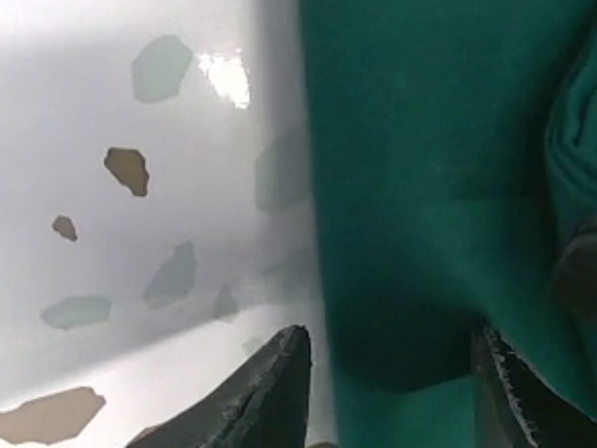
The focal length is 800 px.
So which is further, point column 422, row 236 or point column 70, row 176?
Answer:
Point column 422, row 236
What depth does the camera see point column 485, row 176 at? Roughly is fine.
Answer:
0.16 metres
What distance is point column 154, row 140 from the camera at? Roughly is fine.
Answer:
0.14 metres
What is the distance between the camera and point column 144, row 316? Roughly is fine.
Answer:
0.16 metres
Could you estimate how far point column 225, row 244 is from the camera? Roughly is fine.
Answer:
0.16 metres
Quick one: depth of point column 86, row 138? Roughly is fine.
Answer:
0.14 metres
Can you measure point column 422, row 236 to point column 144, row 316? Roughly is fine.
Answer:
0.06 metres
